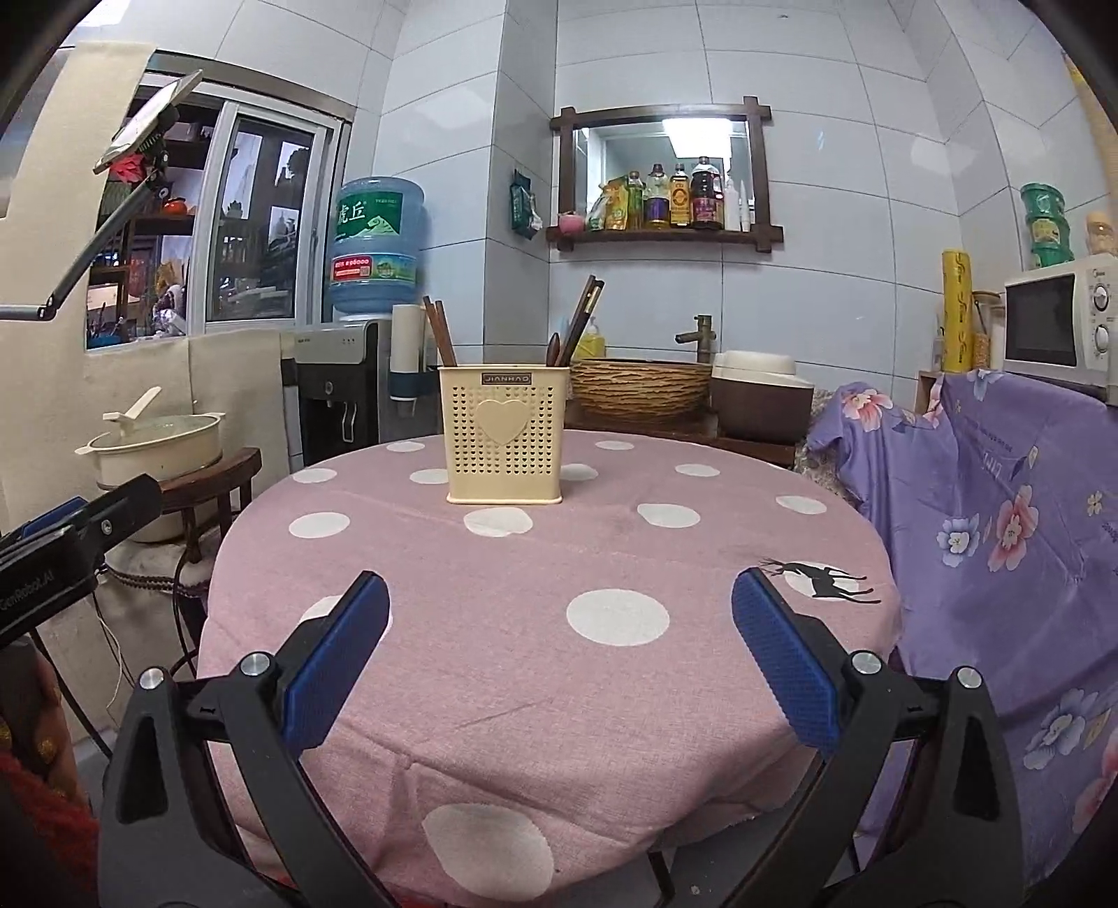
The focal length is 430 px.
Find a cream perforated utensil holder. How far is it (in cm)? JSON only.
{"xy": [502, 414], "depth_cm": 46.2}
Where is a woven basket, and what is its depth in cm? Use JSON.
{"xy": [619, 389], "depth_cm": 97.6}
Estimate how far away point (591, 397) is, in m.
1.033
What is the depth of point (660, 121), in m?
1.134
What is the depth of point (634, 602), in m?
0.297
